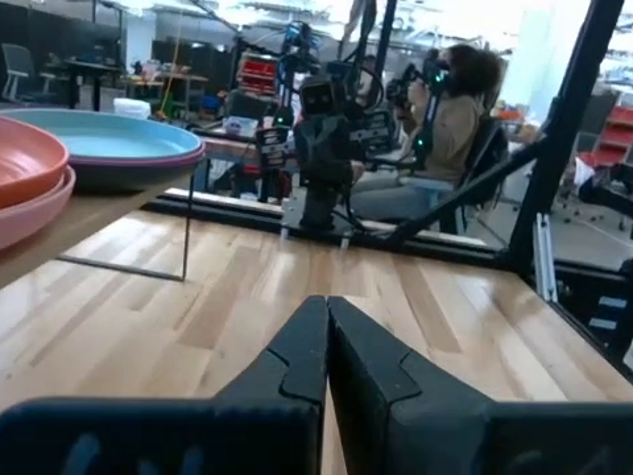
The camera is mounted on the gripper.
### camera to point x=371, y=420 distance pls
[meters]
0.067 meters

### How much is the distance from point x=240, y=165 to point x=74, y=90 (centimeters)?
428.6 centimeters

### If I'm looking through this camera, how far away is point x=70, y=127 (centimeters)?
42.7 centimeters

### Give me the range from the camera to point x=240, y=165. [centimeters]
175.6 centimeters

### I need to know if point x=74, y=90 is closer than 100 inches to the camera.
No

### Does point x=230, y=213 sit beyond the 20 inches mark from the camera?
Yes

